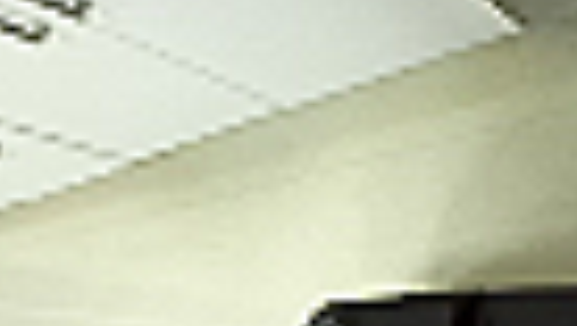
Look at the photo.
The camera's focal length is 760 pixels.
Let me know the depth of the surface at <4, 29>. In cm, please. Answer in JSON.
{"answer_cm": 109.9}
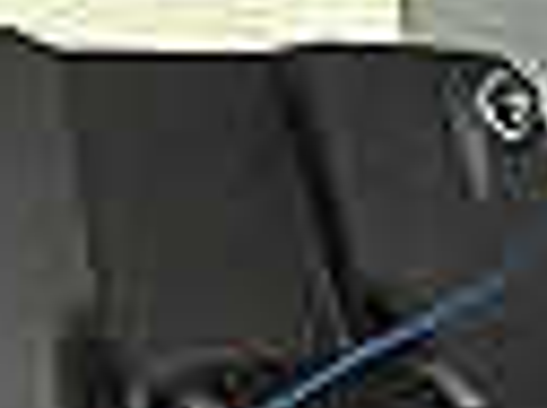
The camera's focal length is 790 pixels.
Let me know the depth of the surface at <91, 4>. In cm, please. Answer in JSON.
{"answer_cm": 83.4}
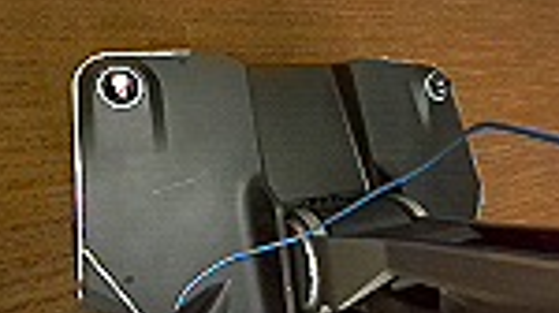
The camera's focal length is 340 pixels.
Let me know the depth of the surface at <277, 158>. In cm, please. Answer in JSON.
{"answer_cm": 51.4}
